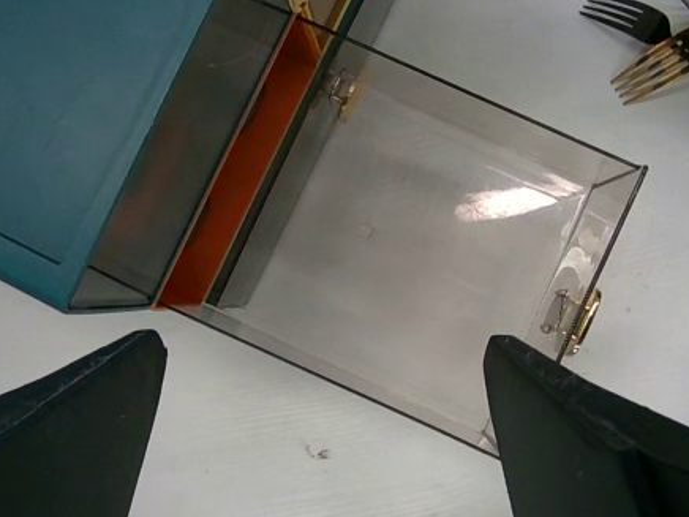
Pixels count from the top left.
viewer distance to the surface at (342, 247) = 17.4in
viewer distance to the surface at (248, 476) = 17.2in
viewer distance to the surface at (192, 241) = 14.4in
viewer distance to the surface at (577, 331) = 12.1in
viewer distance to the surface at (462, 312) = 16.9in
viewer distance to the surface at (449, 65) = 17.5in
